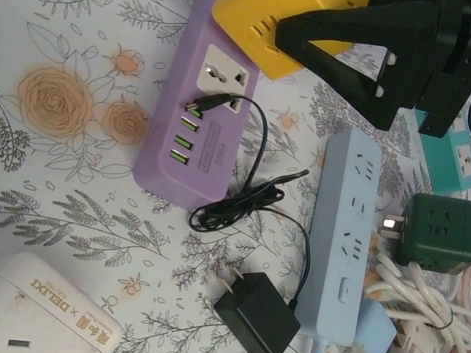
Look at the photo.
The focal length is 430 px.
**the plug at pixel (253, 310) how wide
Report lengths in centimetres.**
5.4

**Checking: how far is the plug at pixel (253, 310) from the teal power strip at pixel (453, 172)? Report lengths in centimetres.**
31.0

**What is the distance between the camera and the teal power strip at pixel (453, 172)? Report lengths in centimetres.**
45.6

